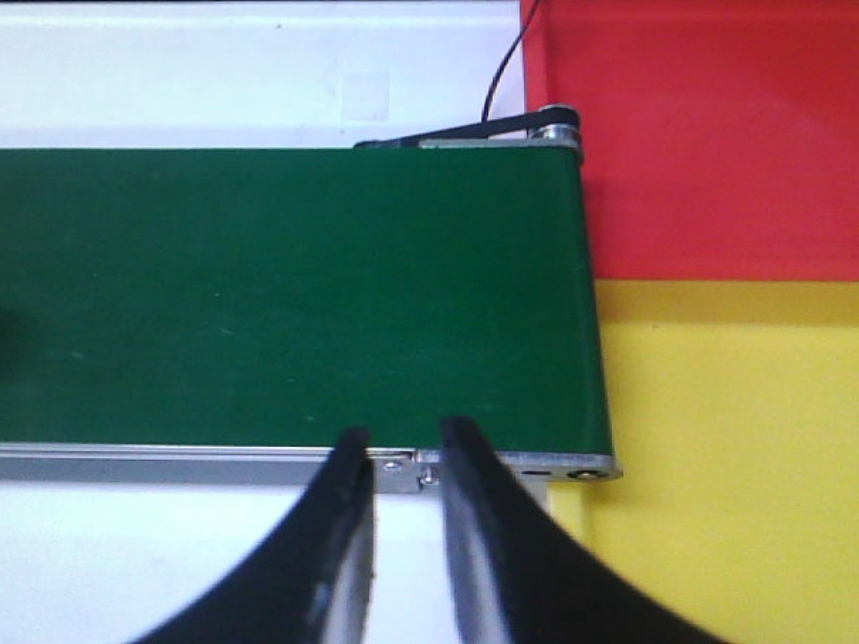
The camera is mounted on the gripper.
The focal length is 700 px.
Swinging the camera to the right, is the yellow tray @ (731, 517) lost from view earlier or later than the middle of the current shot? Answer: later
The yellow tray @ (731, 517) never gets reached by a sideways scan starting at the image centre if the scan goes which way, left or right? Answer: left
